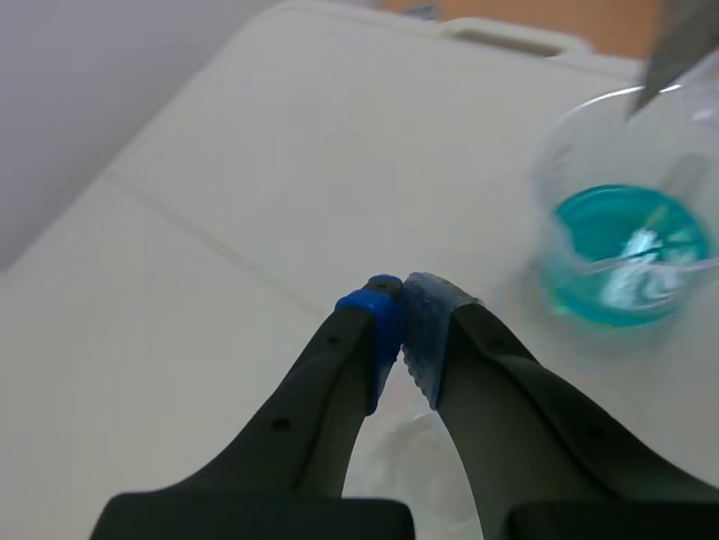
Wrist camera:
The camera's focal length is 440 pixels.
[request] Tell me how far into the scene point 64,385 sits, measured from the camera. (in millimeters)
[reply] Depth: 328 millimeters.
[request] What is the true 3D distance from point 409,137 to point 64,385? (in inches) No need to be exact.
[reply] They're about 13 inches apart.
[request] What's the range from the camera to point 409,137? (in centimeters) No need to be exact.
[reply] About 34 centimeters from the camera.
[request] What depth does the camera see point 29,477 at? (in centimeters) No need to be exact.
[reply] It's 30 centimeters away.
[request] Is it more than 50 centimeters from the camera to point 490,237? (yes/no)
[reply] no
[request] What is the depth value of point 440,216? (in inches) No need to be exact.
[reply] The camera is 12 inches from point 440,216.
